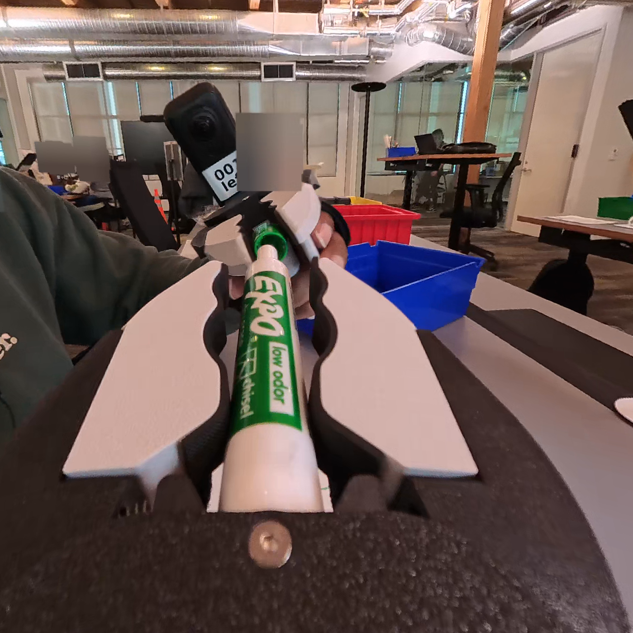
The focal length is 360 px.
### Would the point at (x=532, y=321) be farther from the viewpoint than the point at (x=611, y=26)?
no

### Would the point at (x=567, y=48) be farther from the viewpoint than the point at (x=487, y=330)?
yes

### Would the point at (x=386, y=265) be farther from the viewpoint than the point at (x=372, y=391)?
yes

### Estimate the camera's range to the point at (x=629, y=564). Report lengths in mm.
Approximately 280 millimeters.

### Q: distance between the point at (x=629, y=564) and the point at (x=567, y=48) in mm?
Roughly 6166 millimeters.

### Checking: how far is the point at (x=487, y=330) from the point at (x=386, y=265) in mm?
Roughly 228 millimeters in a straight line.

